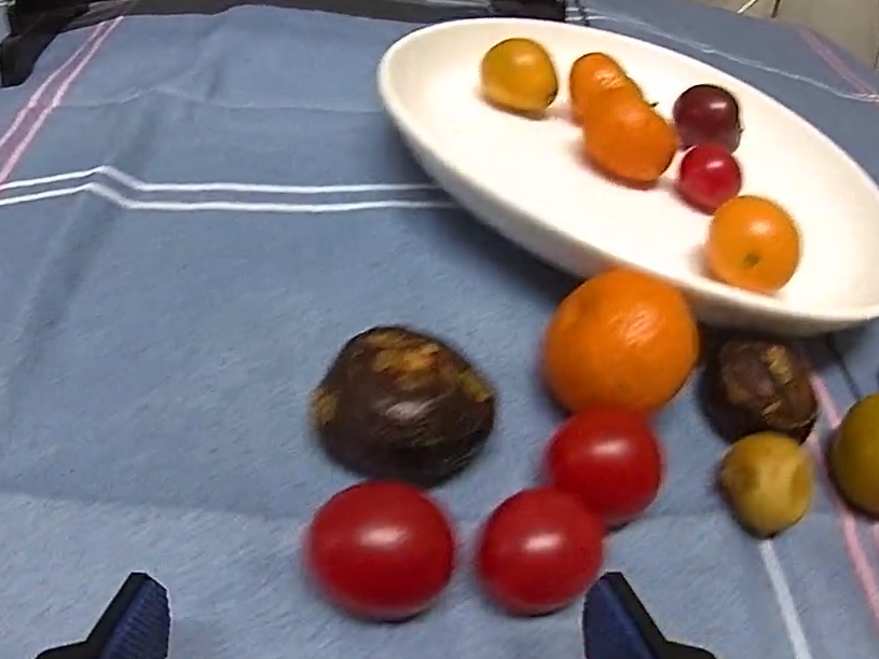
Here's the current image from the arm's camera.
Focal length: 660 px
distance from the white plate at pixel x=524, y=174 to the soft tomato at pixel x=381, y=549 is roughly 190 mm
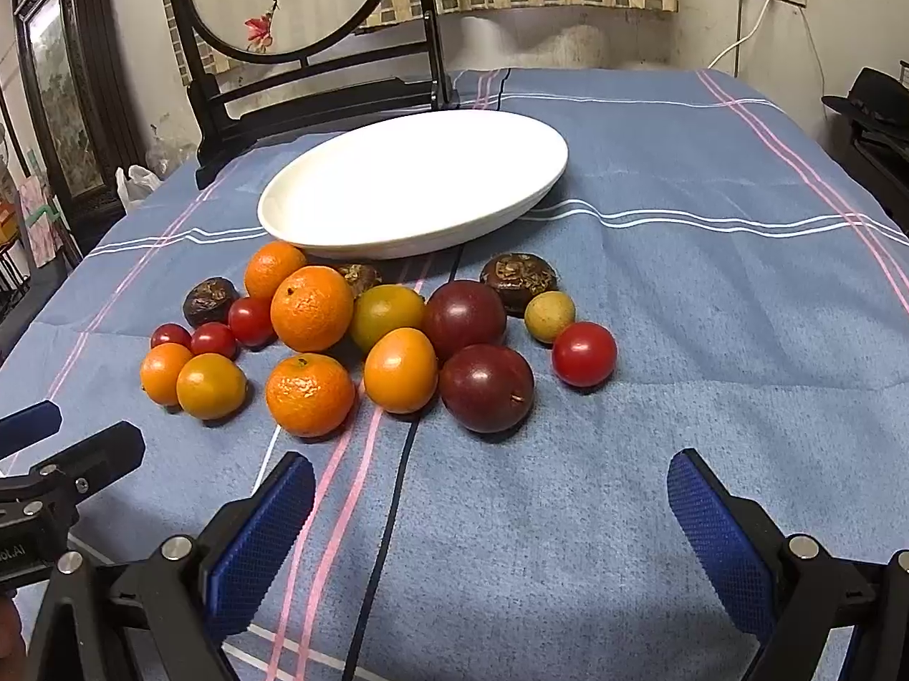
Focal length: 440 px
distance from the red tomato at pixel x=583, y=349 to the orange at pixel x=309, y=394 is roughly 124 mm
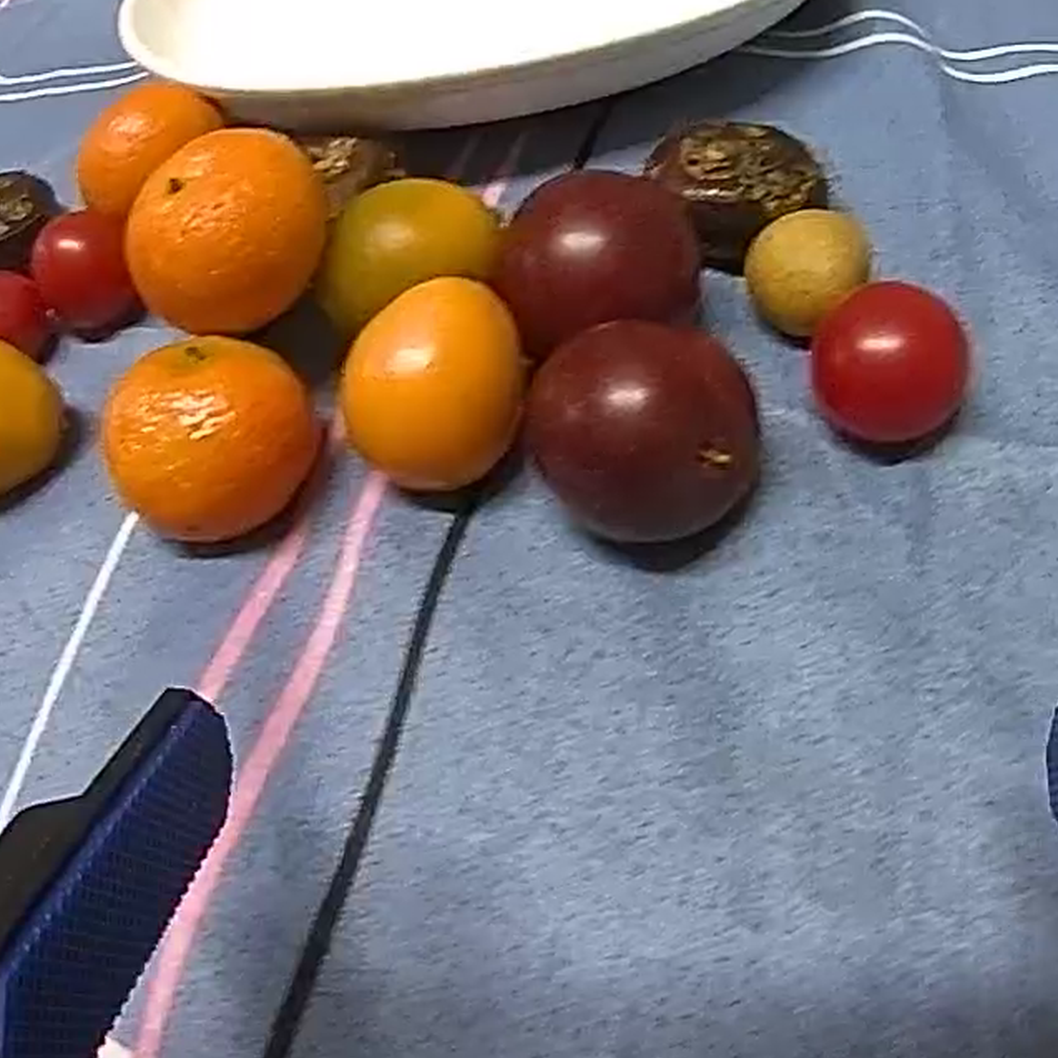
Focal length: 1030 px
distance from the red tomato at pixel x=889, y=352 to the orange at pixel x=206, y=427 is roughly 123 mm
